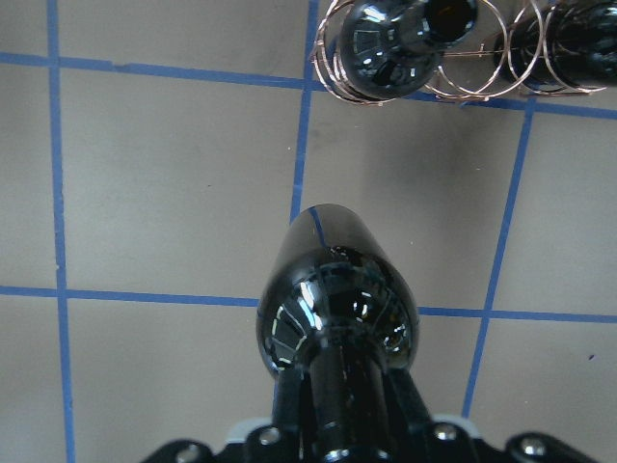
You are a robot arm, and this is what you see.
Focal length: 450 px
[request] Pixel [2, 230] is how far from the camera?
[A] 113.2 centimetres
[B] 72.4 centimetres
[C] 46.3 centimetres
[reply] [C] 46.3 centimetres
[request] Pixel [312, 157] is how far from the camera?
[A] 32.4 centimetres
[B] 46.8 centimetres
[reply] [B] 46.8 centimetres
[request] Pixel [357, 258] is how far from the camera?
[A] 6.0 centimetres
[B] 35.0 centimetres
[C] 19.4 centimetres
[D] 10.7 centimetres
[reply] [C] 19.4 centimetres
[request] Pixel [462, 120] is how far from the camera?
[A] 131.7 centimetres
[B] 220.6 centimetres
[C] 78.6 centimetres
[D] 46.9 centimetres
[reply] [D] 46.9 centimetres
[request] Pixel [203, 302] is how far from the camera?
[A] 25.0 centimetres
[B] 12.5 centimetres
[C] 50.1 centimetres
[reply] [C] 50.1 centimetres
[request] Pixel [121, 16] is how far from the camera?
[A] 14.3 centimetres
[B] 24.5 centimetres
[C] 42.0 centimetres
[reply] [C] 42.0 centimetres
